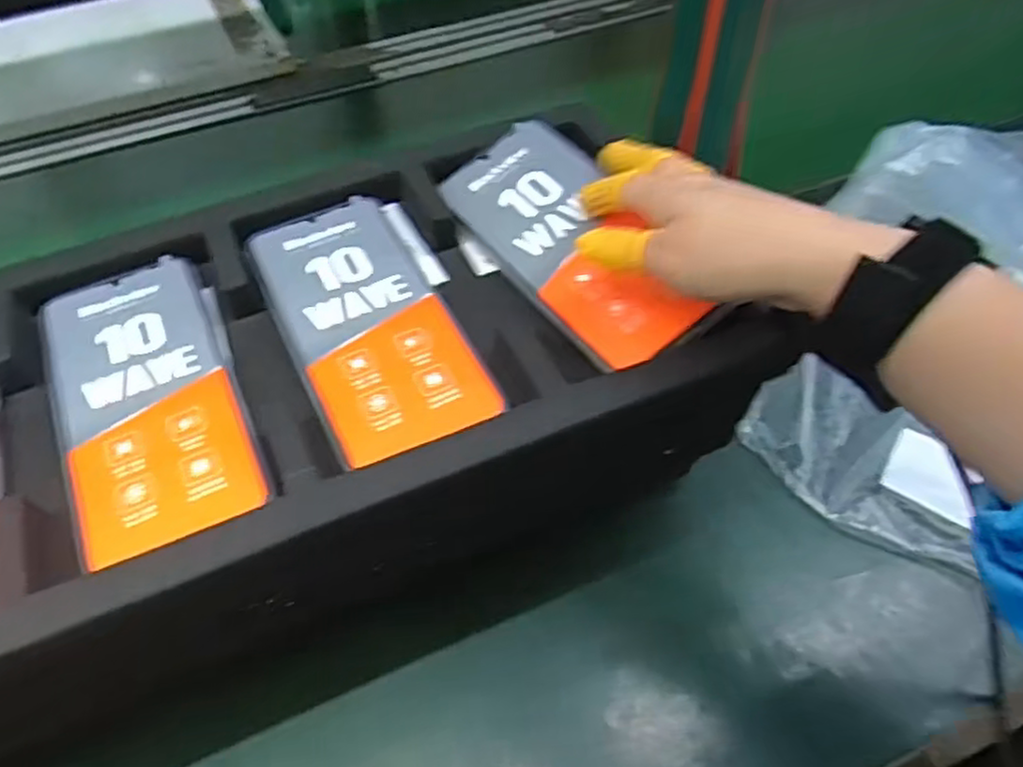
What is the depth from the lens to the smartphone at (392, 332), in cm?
36.3
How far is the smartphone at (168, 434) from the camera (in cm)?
34.1
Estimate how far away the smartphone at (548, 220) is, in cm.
37.8
